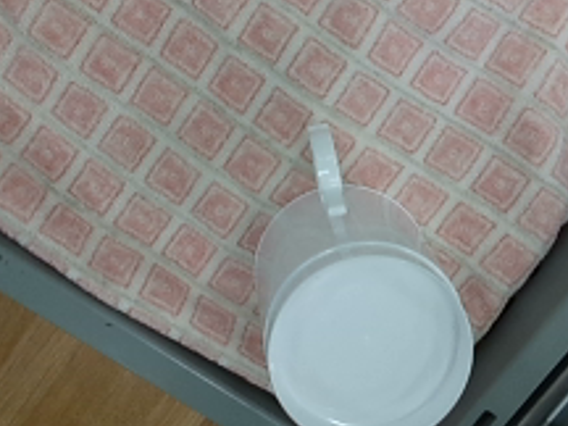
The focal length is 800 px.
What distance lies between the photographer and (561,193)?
1.042 ft

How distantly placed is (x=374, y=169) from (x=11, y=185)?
0.139 m

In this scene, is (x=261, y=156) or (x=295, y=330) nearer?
(x=295, y=330)

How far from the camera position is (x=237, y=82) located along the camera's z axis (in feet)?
1.011

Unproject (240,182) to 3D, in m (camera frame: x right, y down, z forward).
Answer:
(-0.017, -0.012, 0.315)

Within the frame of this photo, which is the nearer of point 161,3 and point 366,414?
point 366,414

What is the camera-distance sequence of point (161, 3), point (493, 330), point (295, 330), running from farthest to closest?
1. point (493, 330)
2. point (161, 3)
3. point (295, 330)

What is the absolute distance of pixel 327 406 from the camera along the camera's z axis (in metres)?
0.262

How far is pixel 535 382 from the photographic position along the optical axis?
1.047ft

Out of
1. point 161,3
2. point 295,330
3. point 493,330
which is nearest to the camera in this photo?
point 295,330

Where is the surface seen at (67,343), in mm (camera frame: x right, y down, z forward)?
(-118, 71, 446)

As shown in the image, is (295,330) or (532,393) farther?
(532,393)

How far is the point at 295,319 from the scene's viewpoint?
250 mm

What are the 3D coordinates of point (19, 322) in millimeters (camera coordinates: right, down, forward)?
(-142, 59, 443)

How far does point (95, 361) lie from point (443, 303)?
25.2cm

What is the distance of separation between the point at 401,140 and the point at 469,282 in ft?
0.216

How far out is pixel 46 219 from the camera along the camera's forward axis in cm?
30.8

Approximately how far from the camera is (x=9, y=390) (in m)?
0.455

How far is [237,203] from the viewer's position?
0.317 metres

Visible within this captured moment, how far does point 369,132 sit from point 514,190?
0.204ft

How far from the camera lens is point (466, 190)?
1.053 feet

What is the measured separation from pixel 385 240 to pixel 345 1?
0.097 m

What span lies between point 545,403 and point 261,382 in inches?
4.44
